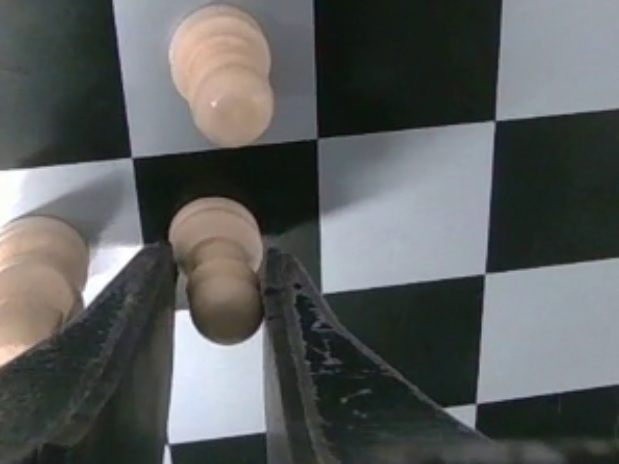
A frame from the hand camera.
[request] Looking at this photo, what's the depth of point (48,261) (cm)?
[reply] Roughly 14.3 cm from the viewpoint.
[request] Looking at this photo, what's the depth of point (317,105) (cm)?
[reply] Roughly 15.1 cm from the viewpoint.
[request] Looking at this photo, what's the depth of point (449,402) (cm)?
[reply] Roughly 18.9 cm from the viewpoint.
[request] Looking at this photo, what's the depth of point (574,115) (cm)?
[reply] Roughly 16.0 cm from the viewpoint.
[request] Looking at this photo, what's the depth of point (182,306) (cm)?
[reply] Roughly 16.5 cm from the viewpoint.
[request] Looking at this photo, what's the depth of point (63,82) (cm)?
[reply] Roughly 14.1 cm from the viewpoint.
